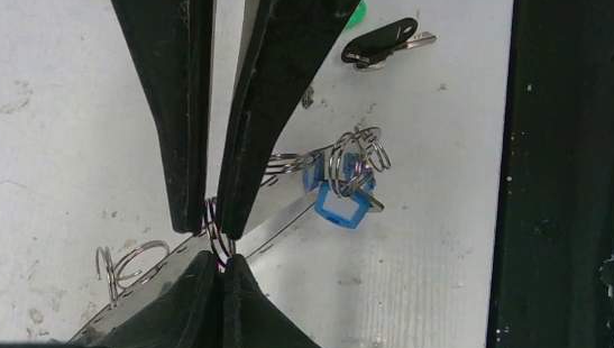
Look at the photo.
<question>distance camera pixel 19,273
Give it in cm. Just the number.</question>
<answer>27.0</answer>
<question>Please estimate how far pixel 285,245 lies from pixel 445,346. Give it in cm. Just the number.</question>
<answer>10.4</answer>
<question>Camera-to-pixel 452,103 range? Give it in cm. Just the number.</question>
<answer>30.8</answer>
<question>From this vantage point, how far off is pixel 387,80? Give it in cm. Just the number.</question>
<answer>30.9</answer>
<question>Is it more than 60 cm from the camera to pixel 285,245?</question>
<answer>No.</answer>
<question>How far from pixel 19,273 is pixel 141,192? Give it in cm. Just the number.</question>
<answer>8.9</answer>
